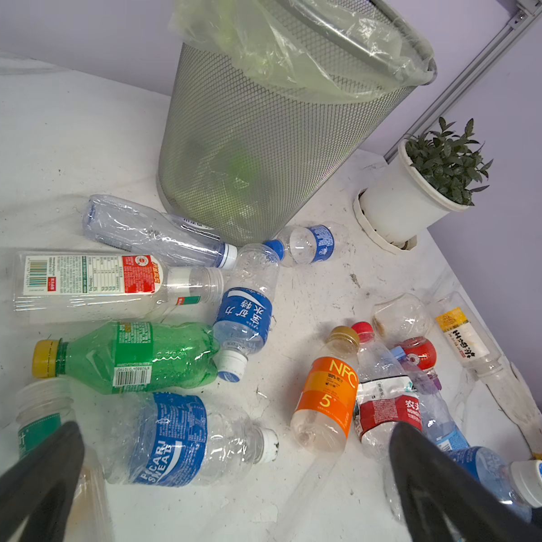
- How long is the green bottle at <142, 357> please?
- Approx. 155 mm.
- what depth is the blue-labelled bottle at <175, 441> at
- Approx. 246 mm.
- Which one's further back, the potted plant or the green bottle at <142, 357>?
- The potted plant.
